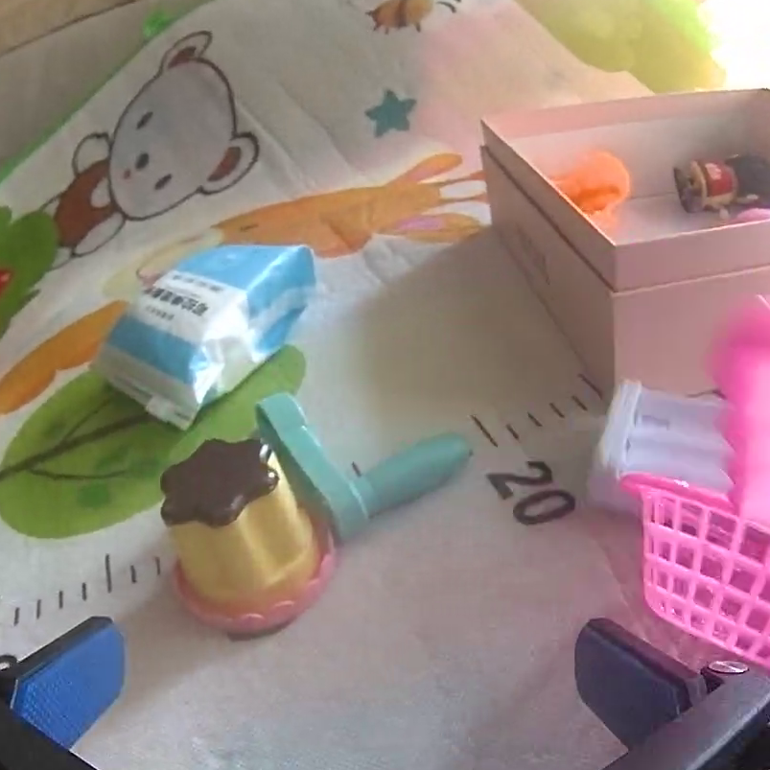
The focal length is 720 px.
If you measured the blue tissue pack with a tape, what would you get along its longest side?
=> 4.4 inches.
